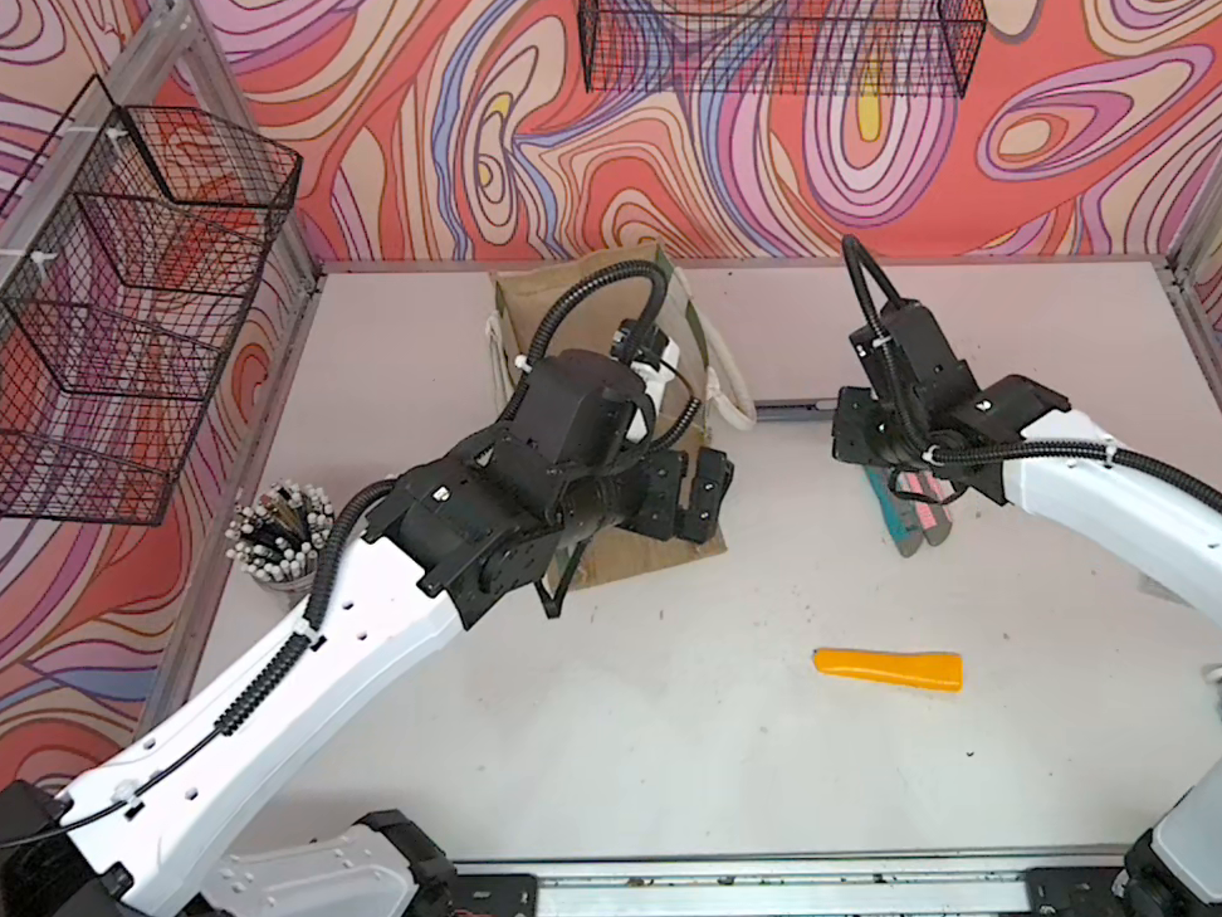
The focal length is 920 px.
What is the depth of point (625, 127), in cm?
110.9
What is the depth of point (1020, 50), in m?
1.040
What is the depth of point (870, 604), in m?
0.926
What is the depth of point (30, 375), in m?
0.724
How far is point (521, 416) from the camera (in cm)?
54.0
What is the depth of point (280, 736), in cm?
42.3
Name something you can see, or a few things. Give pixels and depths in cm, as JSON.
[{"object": "orange utility knife", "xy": [904, 669], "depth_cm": 88.1}]
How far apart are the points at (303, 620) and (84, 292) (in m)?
0.501
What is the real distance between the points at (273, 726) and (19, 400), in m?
0.456
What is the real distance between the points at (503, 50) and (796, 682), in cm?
74.0
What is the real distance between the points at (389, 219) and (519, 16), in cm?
35.4
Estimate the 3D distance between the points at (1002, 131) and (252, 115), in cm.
88.7
